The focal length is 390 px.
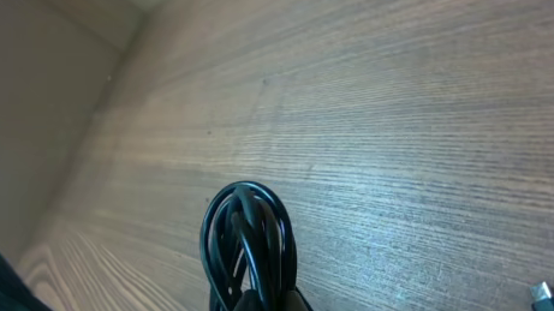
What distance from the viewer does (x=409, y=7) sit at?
0.284m

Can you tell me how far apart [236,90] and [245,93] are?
0.022 m

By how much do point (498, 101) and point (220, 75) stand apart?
0.325 meters

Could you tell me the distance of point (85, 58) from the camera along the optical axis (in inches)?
32.95

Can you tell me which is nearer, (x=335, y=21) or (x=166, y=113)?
(x=335, y=21)

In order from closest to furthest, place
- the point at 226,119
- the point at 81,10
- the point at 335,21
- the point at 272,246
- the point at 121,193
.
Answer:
the point at 272,246 < the point at 335,21 < the point at 226,119 < the point at 121,193 < the point at 81,10

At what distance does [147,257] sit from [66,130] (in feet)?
1.775

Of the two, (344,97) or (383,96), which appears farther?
(344,97)

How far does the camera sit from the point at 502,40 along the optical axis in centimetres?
21.9

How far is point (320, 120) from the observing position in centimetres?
29.9

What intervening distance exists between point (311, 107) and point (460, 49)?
0.382 ft

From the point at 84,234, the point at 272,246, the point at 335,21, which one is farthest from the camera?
the point at 84,234

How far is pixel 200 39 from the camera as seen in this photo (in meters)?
0.566

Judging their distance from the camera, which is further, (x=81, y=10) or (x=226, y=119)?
(x=81, y=10)

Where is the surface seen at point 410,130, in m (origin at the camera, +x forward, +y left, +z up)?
(0.236, -0.080, 0.015)

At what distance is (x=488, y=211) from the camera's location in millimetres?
184

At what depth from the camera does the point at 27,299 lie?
0.556 ft

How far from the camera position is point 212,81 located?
475mm

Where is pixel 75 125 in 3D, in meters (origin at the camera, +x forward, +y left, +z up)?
(0.823, 0.429, 0.064)

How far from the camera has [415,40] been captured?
0.266 m

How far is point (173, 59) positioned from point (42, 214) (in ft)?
1.495

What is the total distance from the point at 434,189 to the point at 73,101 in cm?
81.2

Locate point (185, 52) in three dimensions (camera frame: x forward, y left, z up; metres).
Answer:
(0.588, 0.137, 0.155)
